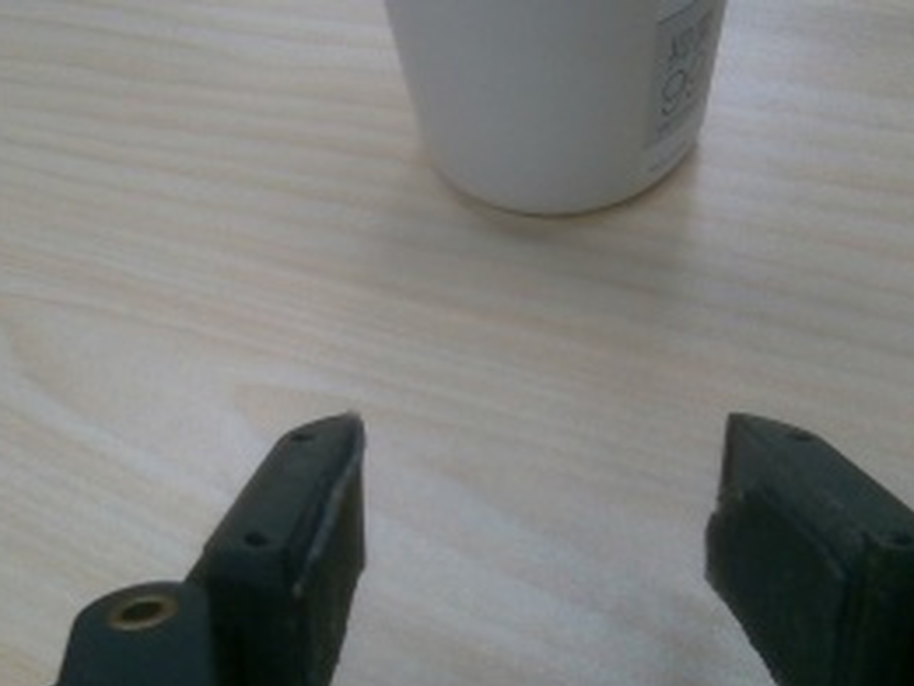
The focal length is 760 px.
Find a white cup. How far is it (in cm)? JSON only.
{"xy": [558, 85], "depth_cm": 14.8}
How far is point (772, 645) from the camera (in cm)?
8.5
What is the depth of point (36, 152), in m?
0.221
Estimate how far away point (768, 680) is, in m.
0.129
